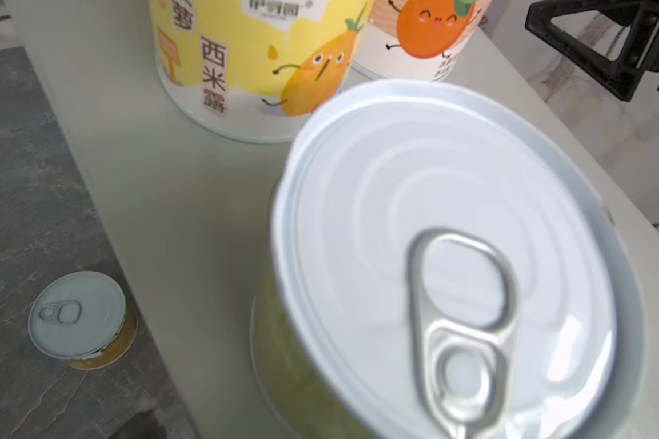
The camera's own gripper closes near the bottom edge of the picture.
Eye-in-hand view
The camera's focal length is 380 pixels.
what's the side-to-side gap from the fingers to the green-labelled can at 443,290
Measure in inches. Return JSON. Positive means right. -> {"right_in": 0.7}
